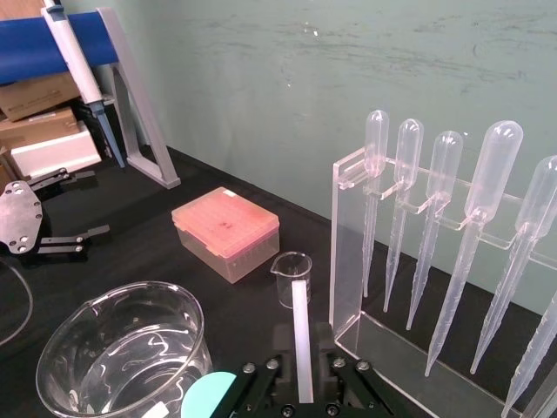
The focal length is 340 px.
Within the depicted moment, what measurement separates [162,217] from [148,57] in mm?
930

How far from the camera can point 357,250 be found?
273 mm

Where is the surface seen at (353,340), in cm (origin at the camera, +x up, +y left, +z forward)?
(-11.9, -6.8, 32.1)

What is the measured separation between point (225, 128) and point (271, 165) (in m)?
0.212

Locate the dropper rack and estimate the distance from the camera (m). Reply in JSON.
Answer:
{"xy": [347, 252], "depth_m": 0.267}

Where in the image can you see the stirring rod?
(301, 332)

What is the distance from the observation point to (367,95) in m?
0.659

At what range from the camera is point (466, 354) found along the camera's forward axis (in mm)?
304

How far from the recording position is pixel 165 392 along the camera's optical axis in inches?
7.12

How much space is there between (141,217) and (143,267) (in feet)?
0.402

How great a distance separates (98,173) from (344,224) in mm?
585

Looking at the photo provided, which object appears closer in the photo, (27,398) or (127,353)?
(127,353)

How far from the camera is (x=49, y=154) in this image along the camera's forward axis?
1.449 m

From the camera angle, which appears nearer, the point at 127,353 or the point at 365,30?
the point at 127,353

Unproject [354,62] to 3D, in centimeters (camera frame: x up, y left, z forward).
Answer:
(28.8, -13.8, 64.6)

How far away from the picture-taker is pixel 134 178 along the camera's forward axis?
2.106 ft

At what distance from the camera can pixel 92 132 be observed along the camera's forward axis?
1601mm

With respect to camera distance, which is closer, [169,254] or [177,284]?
[177,284]

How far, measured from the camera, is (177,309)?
0.247 meters
